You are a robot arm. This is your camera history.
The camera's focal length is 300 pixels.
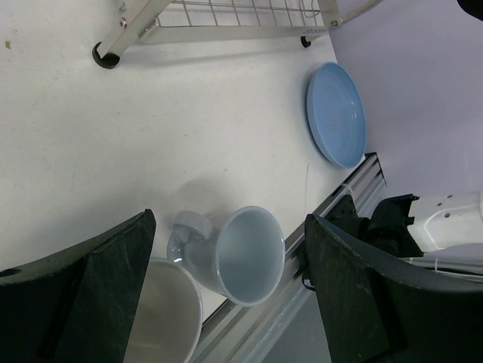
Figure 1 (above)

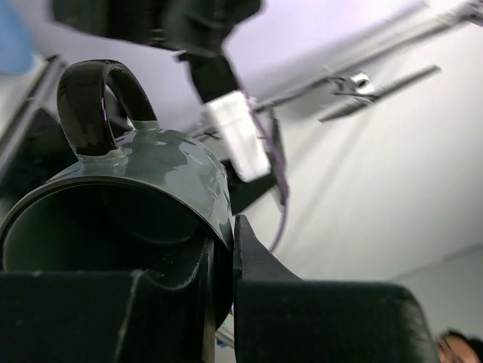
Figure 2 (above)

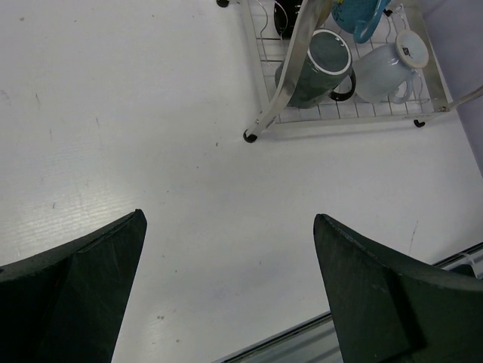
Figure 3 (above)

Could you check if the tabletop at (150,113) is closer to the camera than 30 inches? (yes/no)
Yes
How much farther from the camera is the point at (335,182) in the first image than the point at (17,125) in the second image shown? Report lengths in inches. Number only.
5.3
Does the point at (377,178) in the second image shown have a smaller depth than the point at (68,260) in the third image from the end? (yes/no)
No
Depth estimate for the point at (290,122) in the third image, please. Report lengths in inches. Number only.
20.8
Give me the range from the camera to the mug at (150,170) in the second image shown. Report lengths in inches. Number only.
4.1
